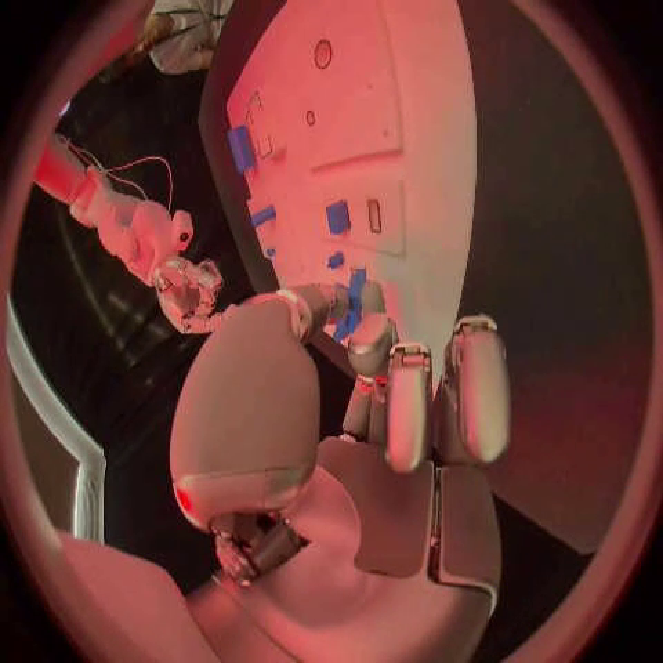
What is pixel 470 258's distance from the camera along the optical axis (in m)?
0.110

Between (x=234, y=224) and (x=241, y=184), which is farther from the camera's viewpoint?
(x=234, y=224)

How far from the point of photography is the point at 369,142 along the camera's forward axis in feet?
0.370

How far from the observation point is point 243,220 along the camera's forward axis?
43.1 cm

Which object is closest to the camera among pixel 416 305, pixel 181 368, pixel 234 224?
pixel 416 305

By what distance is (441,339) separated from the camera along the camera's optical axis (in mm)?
165

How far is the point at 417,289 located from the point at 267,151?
218mm

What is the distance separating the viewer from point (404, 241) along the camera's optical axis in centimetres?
14.2

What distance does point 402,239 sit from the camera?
141 millimetres

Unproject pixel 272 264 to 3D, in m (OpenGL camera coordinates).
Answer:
(-0.146, 0.128, -0.419)

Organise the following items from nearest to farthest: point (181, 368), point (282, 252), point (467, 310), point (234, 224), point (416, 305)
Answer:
point (467, 310)
point (416, 305)
point (282, 252)
point (234, 224)
point (181, 368)

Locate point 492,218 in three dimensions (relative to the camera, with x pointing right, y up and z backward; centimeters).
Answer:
(10.1, 5.8, -8.5)

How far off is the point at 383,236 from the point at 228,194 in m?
0.500

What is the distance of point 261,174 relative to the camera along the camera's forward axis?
0.249 meters

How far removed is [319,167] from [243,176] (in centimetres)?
25.0

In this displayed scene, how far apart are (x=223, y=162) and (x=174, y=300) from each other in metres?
0.329

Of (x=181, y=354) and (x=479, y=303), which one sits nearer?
(x=479, y=303)

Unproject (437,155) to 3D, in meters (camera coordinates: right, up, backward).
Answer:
(0.068, 0.093, -0.091)

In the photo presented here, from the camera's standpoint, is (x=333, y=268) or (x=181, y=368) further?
(x=181, y=368)

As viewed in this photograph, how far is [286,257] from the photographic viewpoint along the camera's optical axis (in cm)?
31.7

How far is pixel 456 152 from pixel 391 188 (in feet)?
0.175

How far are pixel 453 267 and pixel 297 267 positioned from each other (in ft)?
0.830

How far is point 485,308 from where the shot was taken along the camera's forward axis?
11.7 centimetres
